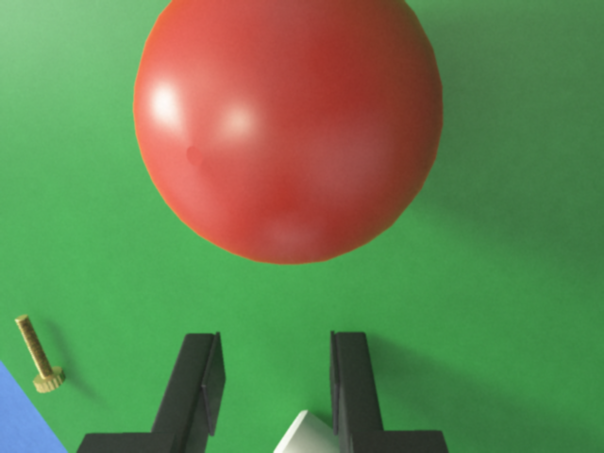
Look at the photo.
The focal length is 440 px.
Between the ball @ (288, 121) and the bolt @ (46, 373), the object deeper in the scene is the bolt.
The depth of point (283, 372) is 15.9cm.
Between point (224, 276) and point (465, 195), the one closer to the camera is point (465, 195).
